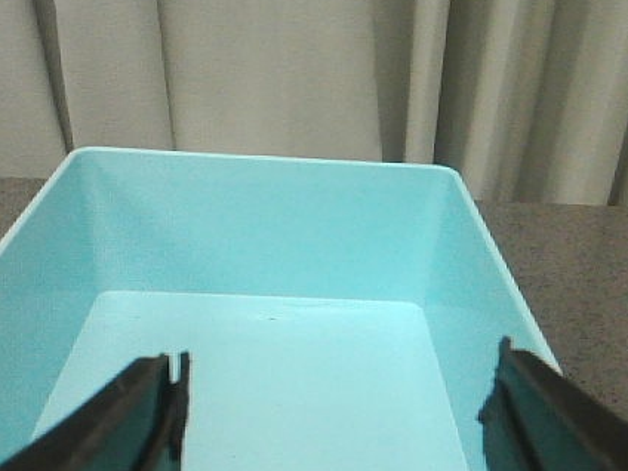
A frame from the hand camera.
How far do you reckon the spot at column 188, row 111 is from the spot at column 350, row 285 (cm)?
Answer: Estimated: 24.4 centimeters.
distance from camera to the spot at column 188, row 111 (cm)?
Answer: Maybe 63.8 centimeters.
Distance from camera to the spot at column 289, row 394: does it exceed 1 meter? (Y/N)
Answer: N
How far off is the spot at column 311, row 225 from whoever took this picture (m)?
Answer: Looks like 0.471 meters.
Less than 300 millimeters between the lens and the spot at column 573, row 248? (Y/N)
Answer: N
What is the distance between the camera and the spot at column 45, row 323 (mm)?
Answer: The depth is 387 millimeters.
